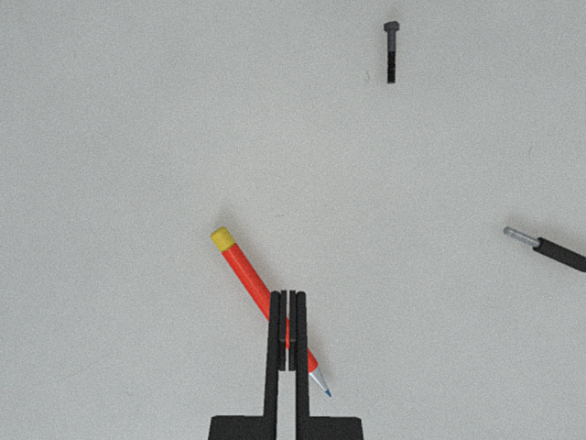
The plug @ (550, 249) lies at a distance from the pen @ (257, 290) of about 6 inches.
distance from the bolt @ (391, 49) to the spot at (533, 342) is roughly 6 inches
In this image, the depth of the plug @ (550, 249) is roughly 8 inches.
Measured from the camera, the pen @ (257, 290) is 8 inches away.
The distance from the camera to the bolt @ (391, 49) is 8 inches.
